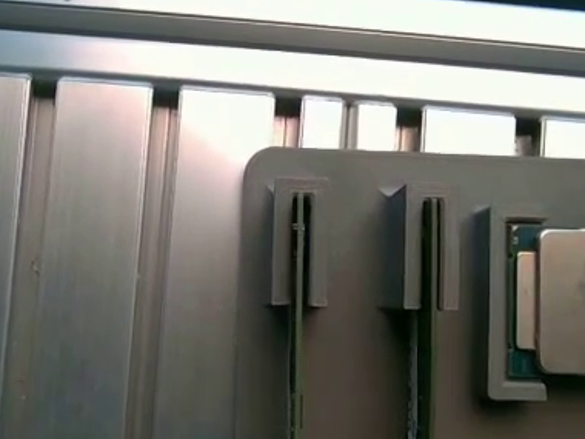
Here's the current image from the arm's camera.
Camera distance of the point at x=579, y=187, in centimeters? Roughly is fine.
20 centimeters.
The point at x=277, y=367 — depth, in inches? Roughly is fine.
7 inches.
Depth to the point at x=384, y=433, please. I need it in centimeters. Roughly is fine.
18 centimeters.
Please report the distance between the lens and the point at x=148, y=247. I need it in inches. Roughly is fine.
8 inches.
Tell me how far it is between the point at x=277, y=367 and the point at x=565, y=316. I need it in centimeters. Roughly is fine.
9 centimeters.
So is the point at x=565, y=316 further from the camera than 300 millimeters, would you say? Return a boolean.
False
